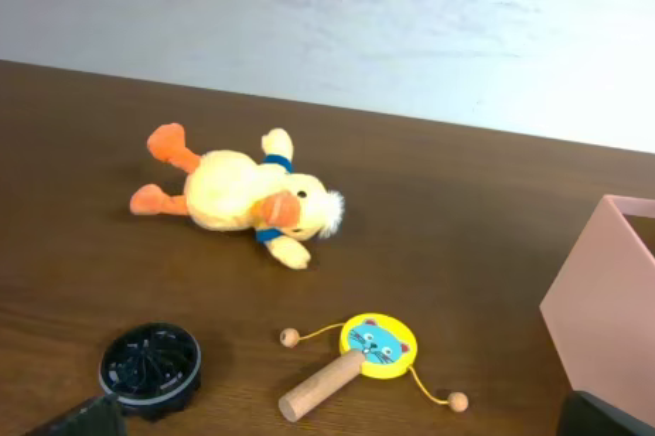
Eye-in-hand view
In this photo, is the gripper on the left or the right side of the wooden handle?
a. left
b. right
b
Can you tell me whether moving the gripper 3 in forward would leave its fingertips short of the wooden handle?
a. Yes
b. No
a
Is the yellow plush duck to the right of the parallel jaws?
a. No
b. Yes
a
